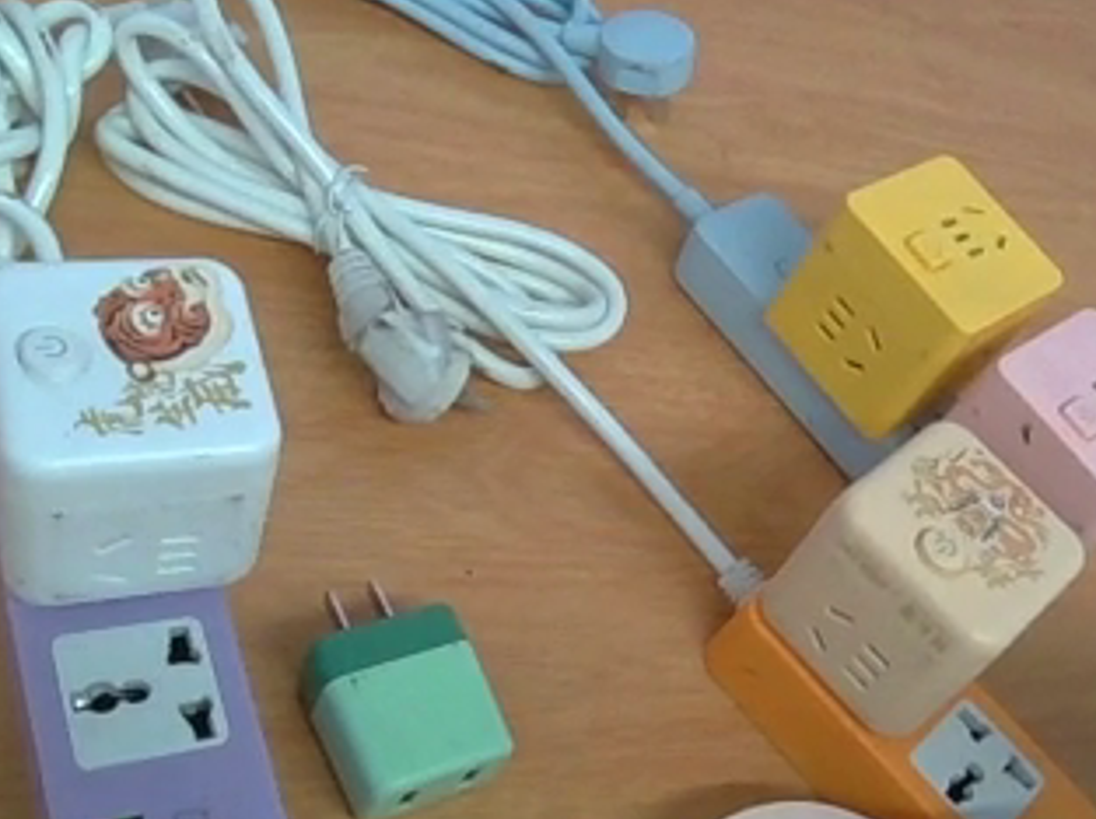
Measured lengthwise in real life, which is shorter, the plug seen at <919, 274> or the green adapter seen at <397, 694>? Answer in JSON. -> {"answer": "green adapter"}
For the orange power strip to reach the white adapter seen at <127, 386>, which vertical direction in the image does it need to move? Answer in JSON. -> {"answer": "up"}
From the camera's view, compared with the white adapter seen at <127, 386>, is the plug right or left? Answer in JSON. -> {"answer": "right"}
For the green adapter seen at <397, 694> to end up at the plug, does it shift right or left? Answer in JSON. -> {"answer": "right"}
The white adapter seen at <127, 386> is the target. Does the plug need to go farther from the camera or closer to it to reach it? Answer with one word. Answer in JSON. -> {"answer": "closer"}
Camera stays still; the orange power strip moves. Right or left to be horizontally centred? Answer in JSON. -> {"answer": "left"}
